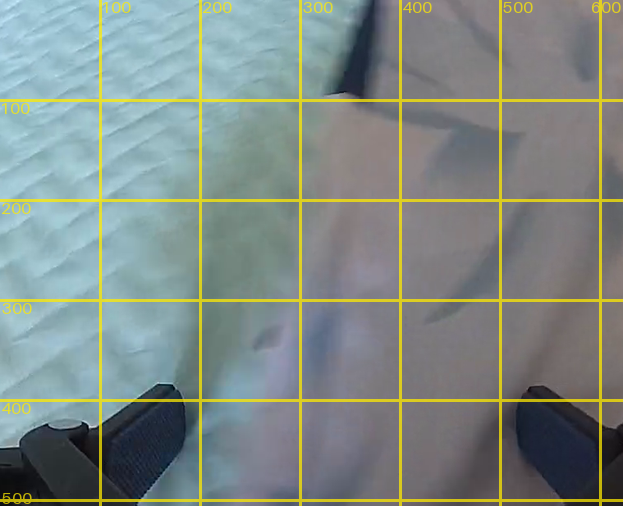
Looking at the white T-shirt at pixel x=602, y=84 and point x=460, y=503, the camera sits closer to point x=460, y=503.
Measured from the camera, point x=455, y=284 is 16.6 cm away.
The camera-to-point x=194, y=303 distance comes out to 17.2 cm.
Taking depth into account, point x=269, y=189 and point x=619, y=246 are 11.1 cm apart.
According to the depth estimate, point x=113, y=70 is 24.8 cm from the camera.
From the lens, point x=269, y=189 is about 19.5 cm away.
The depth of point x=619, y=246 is 16.7 cm.
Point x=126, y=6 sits 28.3 cm from the camera.
